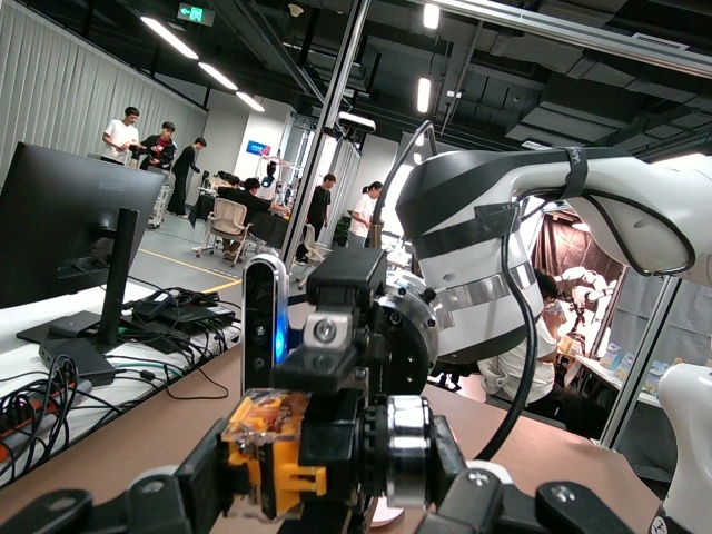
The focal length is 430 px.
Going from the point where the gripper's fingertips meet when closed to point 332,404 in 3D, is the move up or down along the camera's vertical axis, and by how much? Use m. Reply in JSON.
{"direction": "up", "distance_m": 0.020}

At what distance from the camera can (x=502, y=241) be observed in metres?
0.323

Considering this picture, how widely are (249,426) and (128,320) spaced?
1.131 metres

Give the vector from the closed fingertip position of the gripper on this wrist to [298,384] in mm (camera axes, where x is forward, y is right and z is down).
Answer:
(-34, -8, -28)

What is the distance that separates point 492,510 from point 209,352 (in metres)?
1.142

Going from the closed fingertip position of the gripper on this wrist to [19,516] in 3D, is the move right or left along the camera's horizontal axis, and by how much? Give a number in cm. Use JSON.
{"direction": "left", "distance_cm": 6.8}

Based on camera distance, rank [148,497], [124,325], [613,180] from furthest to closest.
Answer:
[124,325], [613,180], [148,497]

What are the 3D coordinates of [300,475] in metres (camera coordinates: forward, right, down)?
(0.124, -0.017, 0.059)

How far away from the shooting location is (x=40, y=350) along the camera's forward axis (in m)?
0.871

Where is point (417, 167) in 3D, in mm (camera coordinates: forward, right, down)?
(358, 48, -87)

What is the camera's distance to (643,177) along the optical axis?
1.364 ft

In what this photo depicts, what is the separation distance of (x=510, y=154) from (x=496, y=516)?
1.007ft

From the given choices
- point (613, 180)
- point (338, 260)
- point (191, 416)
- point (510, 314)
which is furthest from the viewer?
point (191, 416)

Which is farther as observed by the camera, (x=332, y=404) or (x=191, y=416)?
(x=191, y=416)

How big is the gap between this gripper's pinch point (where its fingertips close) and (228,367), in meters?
1.030

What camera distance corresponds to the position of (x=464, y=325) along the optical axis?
324 millimetres

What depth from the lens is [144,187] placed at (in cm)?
110.5

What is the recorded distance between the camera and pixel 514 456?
1125 mm

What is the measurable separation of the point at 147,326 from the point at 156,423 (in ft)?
1.275

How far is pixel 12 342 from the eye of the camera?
2.907 ft

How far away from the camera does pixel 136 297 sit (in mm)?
1309

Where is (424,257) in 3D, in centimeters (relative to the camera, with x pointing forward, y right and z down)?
(34.0, 5.1, -1.1)

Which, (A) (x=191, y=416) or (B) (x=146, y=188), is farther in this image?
(B) (x=146, y=188)

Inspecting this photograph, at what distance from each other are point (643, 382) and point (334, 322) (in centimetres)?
162.1

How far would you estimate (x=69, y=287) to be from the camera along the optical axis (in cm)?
95.5

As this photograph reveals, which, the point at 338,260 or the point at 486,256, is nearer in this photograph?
the point at 338,260

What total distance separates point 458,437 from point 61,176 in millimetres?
1089
